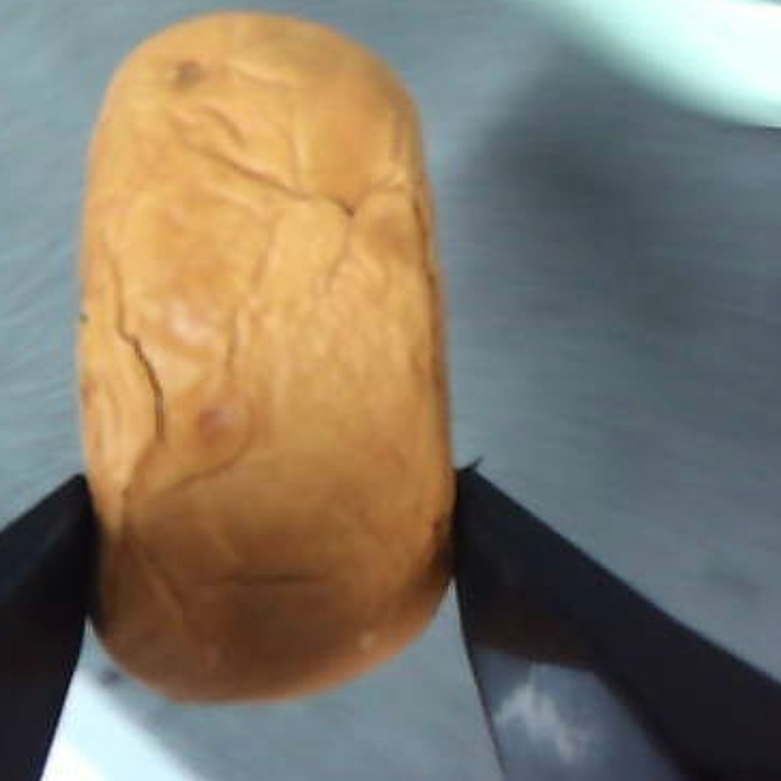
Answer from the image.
<question>Would a 0.02 m slot accommodate the potato widthwise?</question>
<answer>no</answer>
<question>how long is the thing, the potato
Give it in metres.</question>
<answer>0.083 m</answer>
